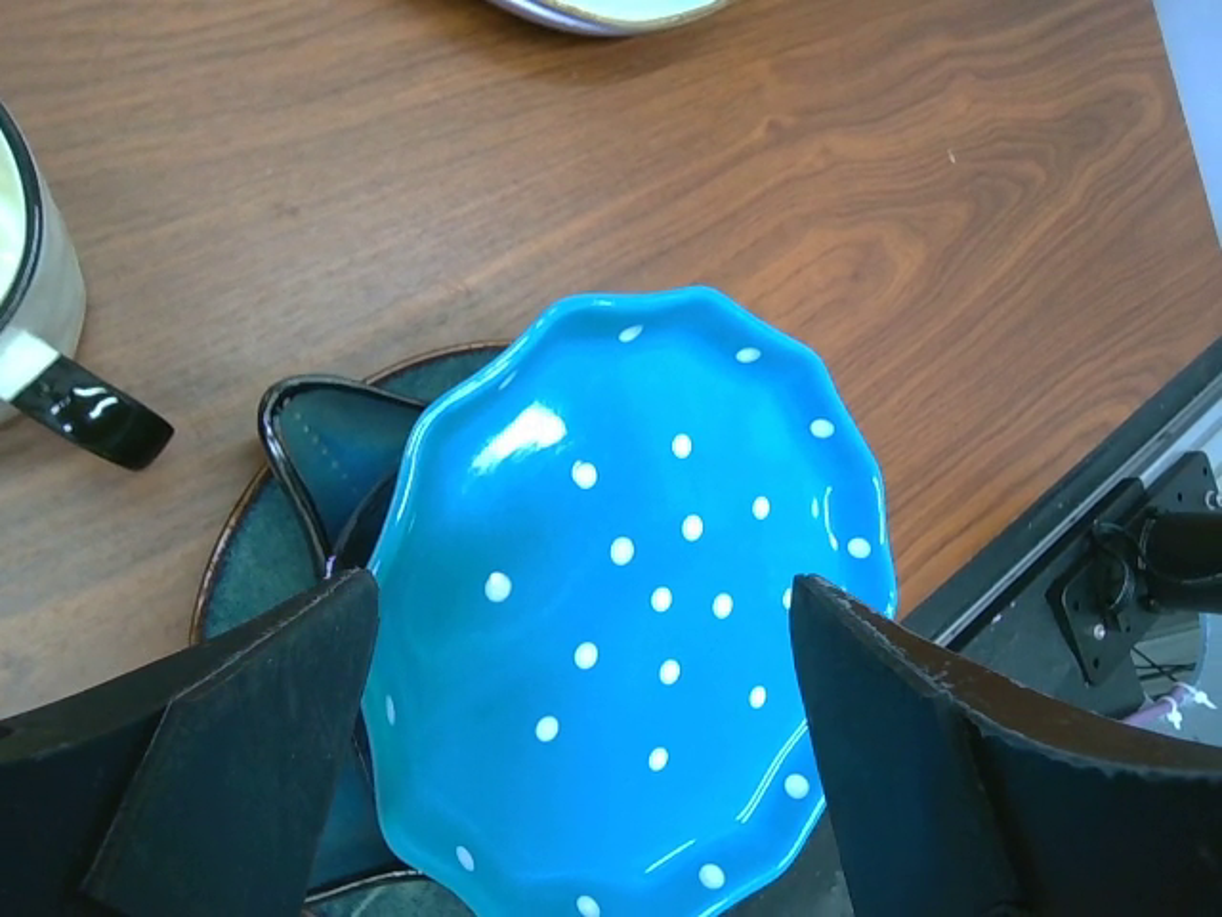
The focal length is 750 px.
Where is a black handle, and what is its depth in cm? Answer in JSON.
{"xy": [79, 405], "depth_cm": 16.2}
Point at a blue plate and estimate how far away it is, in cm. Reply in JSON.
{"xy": [613, 505], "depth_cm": 22.6}
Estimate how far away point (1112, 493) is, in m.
0.48
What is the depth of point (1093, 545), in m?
0.46
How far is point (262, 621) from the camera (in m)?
0.11
